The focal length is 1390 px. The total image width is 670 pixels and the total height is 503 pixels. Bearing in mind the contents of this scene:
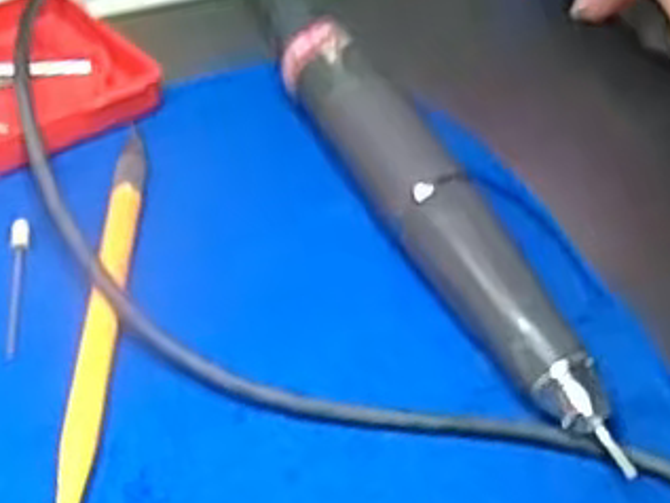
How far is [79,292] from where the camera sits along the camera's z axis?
1.180ft

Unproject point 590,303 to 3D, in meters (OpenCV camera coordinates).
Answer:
(0.070, 0.014, 0.388)

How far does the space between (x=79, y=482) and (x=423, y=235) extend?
0.381ft

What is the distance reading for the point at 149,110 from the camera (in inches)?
16.33

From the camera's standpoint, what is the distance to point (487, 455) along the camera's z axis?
1.128 ft

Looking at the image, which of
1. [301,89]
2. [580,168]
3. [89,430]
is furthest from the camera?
[580,168]

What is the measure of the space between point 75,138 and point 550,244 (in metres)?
0.139

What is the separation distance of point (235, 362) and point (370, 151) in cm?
7.6

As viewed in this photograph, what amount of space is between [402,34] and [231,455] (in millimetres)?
206

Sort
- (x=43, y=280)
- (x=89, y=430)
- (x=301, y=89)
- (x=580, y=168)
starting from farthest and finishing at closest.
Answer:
1. (x=580, y=168)
2. (x=301, y=89)
3. (x=43, y=280)
4. (x=89, y=430)

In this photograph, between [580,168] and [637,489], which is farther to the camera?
[580,168]

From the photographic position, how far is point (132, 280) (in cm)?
36.7

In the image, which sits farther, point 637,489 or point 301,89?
point 301,89

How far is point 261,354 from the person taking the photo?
361 millimetres

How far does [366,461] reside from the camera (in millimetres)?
340

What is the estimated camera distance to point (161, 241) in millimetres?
381

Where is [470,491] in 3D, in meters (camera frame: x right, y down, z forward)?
(0.032, 0.058, 0.337)

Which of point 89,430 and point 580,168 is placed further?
point 580,168

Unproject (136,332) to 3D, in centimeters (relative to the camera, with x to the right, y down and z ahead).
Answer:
(-5.1, 2.1, 35.3)

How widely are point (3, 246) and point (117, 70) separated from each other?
0.080 m

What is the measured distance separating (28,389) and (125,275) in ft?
0.144

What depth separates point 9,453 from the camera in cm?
32.6

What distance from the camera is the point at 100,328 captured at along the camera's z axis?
1.149 ft
